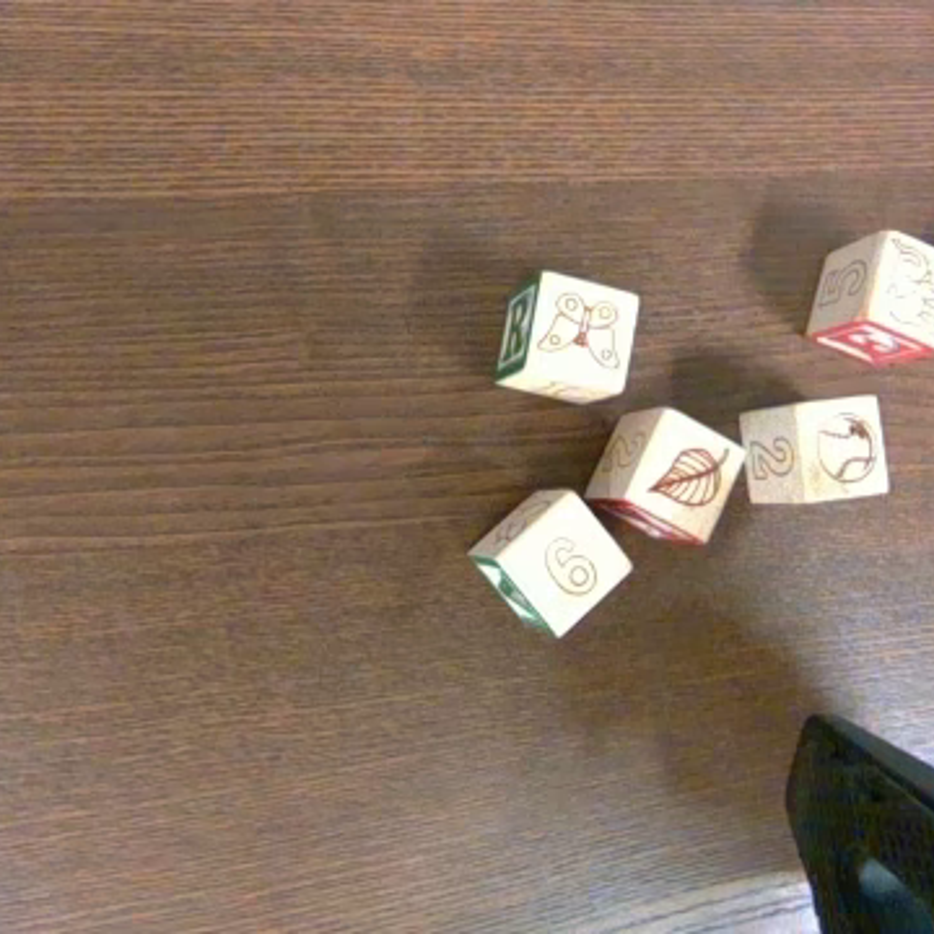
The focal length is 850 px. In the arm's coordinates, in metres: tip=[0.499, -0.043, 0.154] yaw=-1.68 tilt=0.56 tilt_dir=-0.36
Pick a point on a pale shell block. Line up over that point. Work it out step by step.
Pale shell block: at (660, 483)
Going straight down, the gripper lands at: (296, 625)
Gap right in the image ≈ 0.102 m
Gap up in the image ≈ 0.043 m
Image right, in the arm's axes = (cos(yaw), sin(yaw)) = (cos(-1.68), sin(-1.68)) = (-0.109, -0.994)
Image up, in the arm's axes = (-sin(yaw), cos(yaw)) = (0.994, -0.109)
Move = gap right × image right + gap up × image up = 0.102 × (-0.109, -0.994) + 0.043 × (0.994, -0.109) = (0.032, -0.106) m
New position = tip + move = (0.499, -0.043) + (0.032, -0.106) = (0.531, -0.149) m
Length of the move = √(0.032² + (-0.106)²) = 0.111 m
Lined up before the move (within 0.02 m)? 0.111 ≥ 0.02, so no
